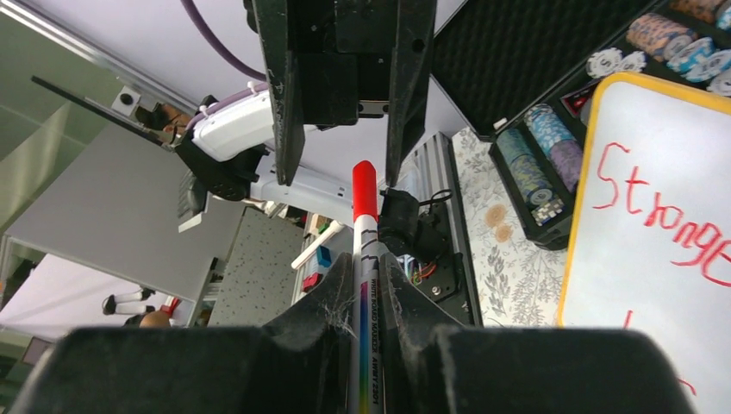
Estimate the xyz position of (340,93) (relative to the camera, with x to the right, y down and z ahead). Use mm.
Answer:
(-19, -79, 249)

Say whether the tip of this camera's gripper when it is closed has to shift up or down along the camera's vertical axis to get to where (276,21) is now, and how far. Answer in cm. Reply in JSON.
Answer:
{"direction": "up", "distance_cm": 12.2}

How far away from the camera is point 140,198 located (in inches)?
90.40

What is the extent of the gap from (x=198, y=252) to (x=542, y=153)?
2.347 metres

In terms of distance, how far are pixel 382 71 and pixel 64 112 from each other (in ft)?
10.458

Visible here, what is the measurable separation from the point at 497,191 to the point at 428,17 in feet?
1.490

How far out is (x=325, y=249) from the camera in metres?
1.017

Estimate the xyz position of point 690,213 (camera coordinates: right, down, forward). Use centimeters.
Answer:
(18.6, 0.1, 21.3)

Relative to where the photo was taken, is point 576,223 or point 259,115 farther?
point 259,115

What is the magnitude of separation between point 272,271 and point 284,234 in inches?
12.19

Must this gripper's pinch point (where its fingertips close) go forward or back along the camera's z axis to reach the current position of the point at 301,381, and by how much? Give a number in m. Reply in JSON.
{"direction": "back", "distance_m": 0.111}

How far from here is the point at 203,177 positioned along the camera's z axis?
51.2cm

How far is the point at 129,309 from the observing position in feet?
8.933

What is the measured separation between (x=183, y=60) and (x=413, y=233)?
0.566m

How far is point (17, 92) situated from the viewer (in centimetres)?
244.7

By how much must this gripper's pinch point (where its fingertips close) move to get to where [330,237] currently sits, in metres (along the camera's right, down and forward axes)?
(-0.104, 0.053, 0.869)

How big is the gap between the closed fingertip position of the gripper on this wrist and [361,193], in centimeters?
3.7

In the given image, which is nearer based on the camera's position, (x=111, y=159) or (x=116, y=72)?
(x=116, y=72)

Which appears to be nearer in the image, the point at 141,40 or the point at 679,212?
the point at 679,212

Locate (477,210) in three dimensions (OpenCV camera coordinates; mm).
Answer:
(184, -1, 630)

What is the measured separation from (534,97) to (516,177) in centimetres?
15.2

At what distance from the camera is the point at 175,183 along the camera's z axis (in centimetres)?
243.9

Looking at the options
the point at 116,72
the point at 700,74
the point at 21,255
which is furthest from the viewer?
the point at 21,255

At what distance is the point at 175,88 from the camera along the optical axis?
0.780 metres

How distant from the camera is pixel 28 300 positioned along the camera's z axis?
252.1 centimetres

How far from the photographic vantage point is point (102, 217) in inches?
84.71

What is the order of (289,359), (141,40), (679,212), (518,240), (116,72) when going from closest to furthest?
(289,359), (679,212), (518,240), (141,40), (116,72)
